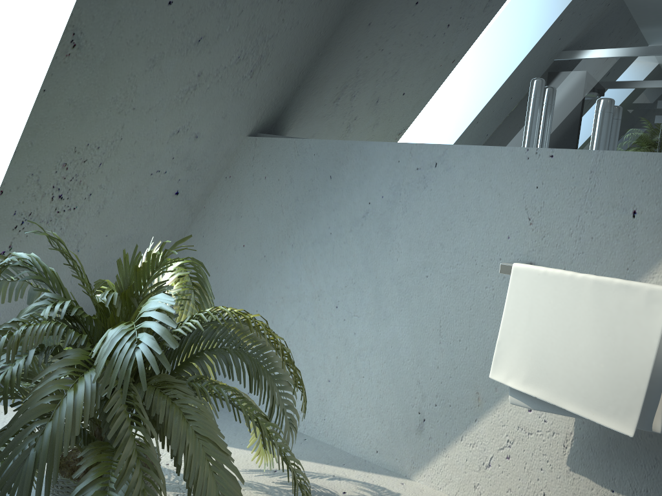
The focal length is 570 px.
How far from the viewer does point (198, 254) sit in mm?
2776

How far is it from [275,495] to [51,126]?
4.74 ft

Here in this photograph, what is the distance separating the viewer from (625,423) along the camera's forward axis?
1500 millimetres

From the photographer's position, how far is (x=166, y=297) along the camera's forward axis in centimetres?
118

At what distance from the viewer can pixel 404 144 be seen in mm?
2095

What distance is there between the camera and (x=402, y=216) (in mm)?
2107

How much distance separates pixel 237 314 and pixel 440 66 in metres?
1.24

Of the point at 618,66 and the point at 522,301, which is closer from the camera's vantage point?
the point at 522,301

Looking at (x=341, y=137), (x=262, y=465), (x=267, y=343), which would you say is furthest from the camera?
(x=341, y=137)

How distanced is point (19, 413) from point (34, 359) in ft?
1.26

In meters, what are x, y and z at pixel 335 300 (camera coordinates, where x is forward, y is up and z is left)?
(2.30, -0.21, -0.02)

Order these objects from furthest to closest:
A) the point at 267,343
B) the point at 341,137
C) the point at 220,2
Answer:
the point at 341,137 > the point at 220,2 > the point at 267,343

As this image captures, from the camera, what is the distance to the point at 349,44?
2.37m

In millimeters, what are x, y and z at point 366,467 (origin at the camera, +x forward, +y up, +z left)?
(2172, -832, -136)

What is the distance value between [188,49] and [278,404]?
50.0 inches

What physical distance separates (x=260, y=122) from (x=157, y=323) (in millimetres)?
1598

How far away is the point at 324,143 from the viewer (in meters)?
2.31

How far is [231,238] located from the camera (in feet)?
8.65

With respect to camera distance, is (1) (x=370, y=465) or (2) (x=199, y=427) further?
(1) (x=370, y=465)

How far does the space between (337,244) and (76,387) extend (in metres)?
1.27

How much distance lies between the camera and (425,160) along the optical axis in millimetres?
2047

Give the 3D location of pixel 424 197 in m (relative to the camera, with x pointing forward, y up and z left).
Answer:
(2.05, 0.18, -0.33)

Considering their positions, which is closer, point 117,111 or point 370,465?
point 117,111
